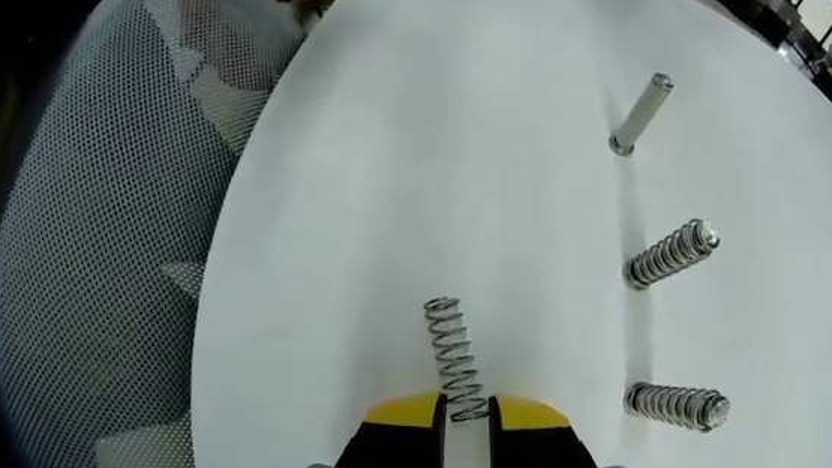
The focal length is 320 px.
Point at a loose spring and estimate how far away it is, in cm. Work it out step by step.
Location: (456, 356)
Edge pixels: (437, 364), (473, 354)
Size in pixels = sqrt((473 - 437)**2 + (364 - 354)**2) = 37 px
True size ~ 1.6 cm
Distance = focal length * true size / size in pixels = 320 * 1.6 / 37 = 13.8 cm
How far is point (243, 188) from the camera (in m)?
0.160
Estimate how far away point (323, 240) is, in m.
0.149
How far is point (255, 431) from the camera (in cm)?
11.9
